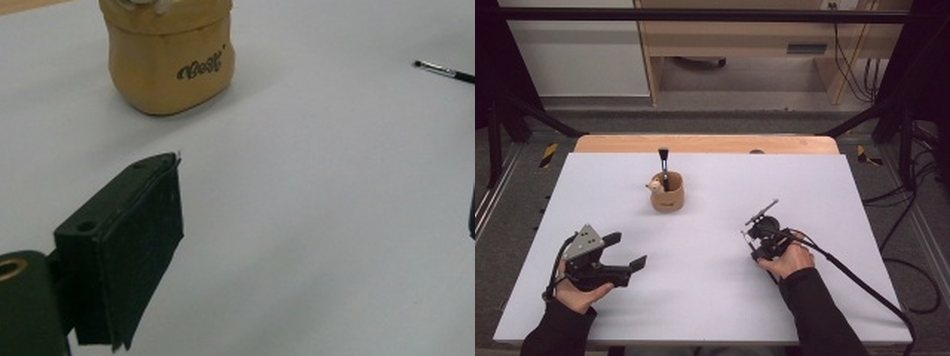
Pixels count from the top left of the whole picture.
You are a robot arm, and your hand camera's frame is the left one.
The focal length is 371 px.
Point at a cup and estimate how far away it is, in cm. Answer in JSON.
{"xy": [170, 41], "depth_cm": 21.5}
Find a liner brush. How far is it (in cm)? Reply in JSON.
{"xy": [472, 79], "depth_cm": 31.3}
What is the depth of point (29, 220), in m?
0.19
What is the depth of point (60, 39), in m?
0.30
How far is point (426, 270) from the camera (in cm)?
18.8
